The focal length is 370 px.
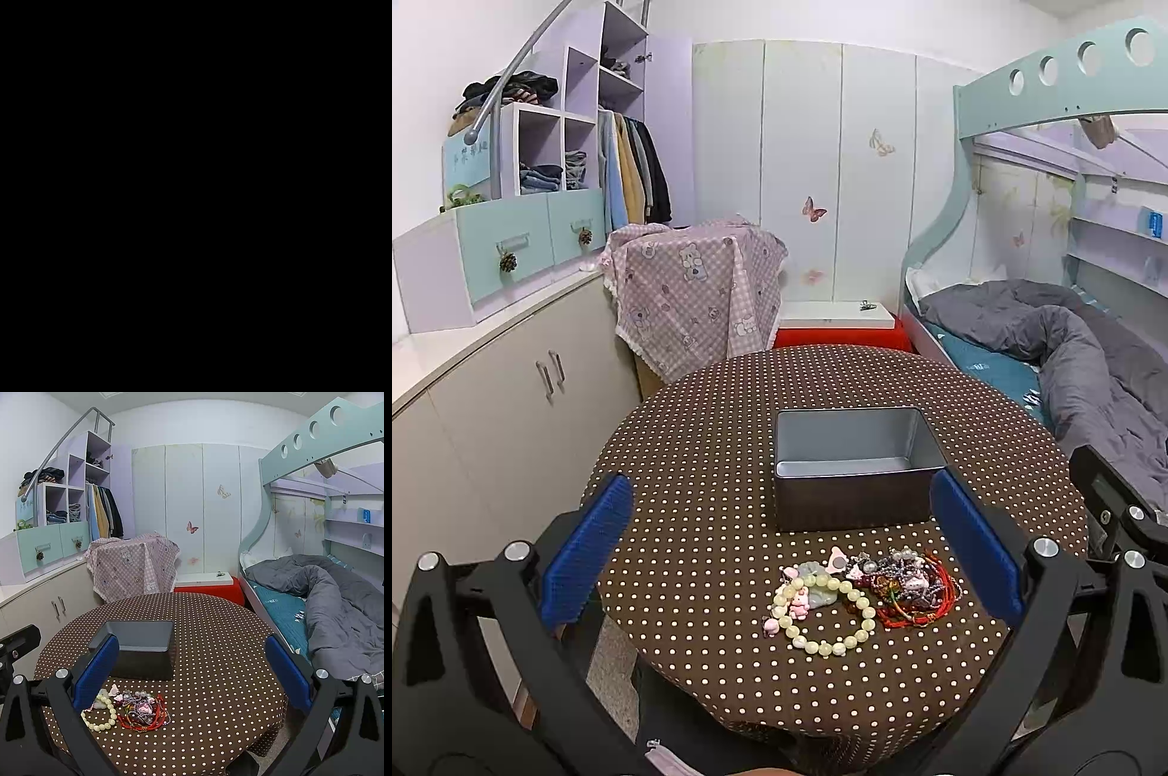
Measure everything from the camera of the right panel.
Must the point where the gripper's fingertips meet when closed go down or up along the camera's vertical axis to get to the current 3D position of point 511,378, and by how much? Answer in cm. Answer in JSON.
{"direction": "up", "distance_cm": 3.9}

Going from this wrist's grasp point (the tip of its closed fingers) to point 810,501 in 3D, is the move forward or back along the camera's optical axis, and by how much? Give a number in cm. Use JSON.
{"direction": "forward", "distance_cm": 15.1}

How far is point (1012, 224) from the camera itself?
1636 mm

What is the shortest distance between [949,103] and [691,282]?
164.0 centimetres

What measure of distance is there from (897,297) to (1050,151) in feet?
4.464

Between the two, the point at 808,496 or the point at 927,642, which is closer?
the point at 927,642

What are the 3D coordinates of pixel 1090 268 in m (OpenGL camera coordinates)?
(1.861, 0.683, -1.536)

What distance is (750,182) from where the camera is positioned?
162.3cm

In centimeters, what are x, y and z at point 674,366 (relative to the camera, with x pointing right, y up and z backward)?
(-38.4, 7.7, -130.0)

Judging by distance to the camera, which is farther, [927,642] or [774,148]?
[774,148]

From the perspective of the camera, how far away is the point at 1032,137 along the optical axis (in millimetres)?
1075

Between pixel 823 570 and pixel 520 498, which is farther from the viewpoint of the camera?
pixel 520 498

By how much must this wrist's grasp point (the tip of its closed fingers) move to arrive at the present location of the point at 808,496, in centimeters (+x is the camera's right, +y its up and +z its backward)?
(2.1, -5.7, -14.9)

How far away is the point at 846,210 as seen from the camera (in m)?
1.691

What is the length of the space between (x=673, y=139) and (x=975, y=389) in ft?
5.608

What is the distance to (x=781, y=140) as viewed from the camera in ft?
4.965

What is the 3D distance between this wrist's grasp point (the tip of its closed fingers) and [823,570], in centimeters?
17.5

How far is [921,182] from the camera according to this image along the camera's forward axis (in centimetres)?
158.5

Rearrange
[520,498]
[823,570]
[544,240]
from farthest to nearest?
[544,240], [520,498], [823,570]

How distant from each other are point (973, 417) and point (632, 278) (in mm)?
1133

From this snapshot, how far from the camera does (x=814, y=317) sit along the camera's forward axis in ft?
5.632

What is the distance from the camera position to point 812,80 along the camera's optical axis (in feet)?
4.389

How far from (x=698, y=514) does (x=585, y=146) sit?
140.9cm

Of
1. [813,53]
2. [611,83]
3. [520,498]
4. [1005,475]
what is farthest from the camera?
[813,53]

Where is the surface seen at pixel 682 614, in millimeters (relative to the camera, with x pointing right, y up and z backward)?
(-73, -169, -230)

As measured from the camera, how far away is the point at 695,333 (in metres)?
1.245

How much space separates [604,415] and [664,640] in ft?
3.510
